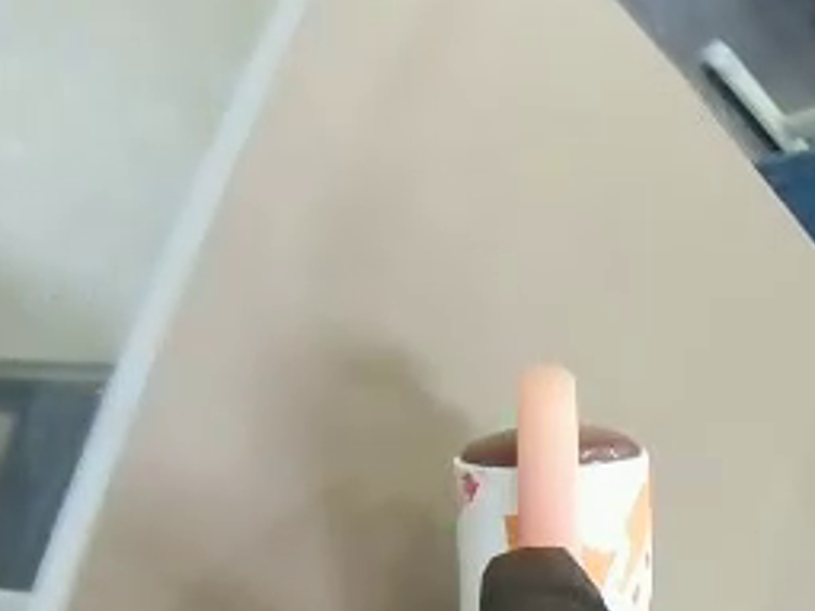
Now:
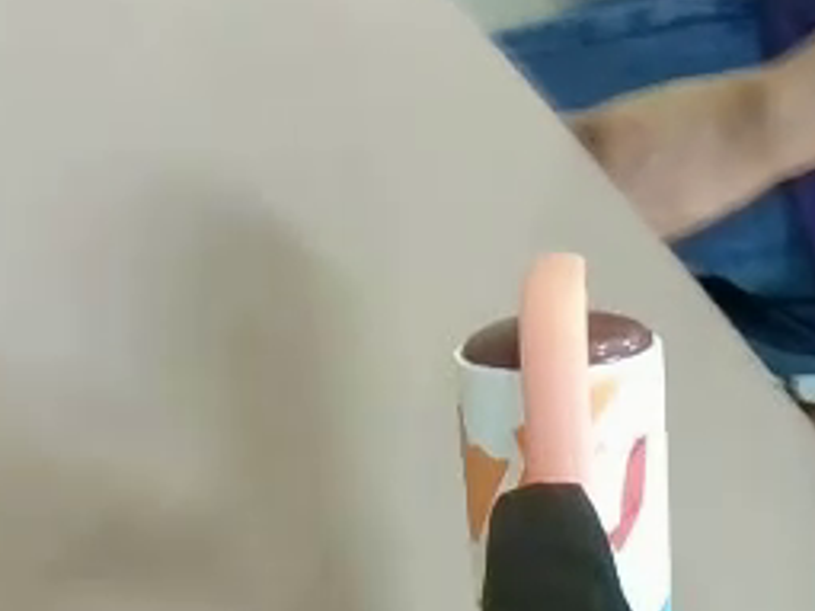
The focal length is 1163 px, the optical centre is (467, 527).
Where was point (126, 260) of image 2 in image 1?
[534, 359]
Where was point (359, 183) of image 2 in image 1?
[688, 313]
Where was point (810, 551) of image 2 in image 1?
out of view
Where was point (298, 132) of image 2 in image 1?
[646, 269]
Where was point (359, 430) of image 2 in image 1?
[690, 511]
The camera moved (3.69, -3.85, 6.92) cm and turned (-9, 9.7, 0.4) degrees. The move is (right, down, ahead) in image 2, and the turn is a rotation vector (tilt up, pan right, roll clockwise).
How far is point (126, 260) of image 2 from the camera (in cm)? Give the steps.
Same point in image 1: (534, 359)
Lens distortion: too large to triangulate
Estimated depth ≈ 23.3 cm
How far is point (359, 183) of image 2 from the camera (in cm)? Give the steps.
Same point in image 1: (688, 313)
Lens distortion: too large to triangulate
Estimated depth ≈ 29.1 cm
